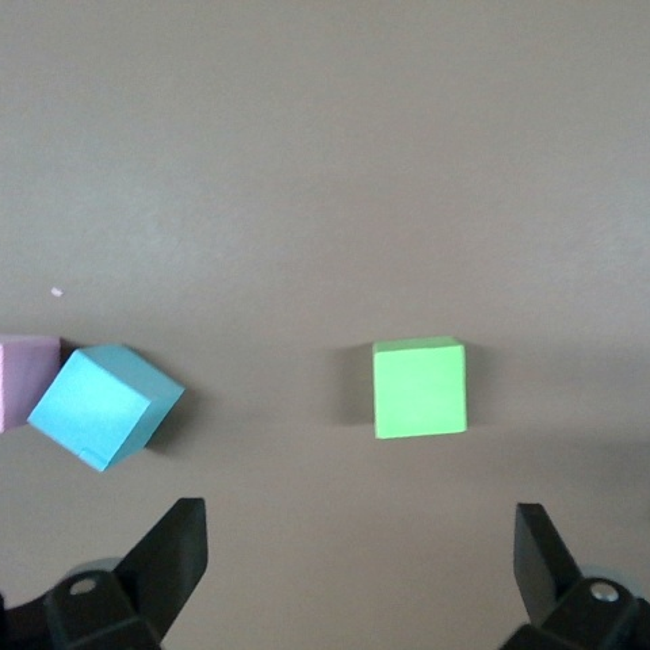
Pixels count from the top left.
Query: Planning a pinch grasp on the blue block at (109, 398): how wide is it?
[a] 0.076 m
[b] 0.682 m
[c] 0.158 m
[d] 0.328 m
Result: a
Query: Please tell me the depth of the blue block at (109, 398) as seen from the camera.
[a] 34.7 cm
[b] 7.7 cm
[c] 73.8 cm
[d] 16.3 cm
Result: a
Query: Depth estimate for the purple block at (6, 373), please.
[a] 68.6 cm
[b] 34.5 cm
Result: b
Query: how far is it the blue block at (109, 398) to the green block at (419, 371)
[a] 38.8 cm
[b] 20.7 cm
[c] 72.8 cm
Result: b
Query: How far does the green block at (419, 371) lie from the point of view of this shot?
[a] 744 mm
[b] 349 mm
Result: b
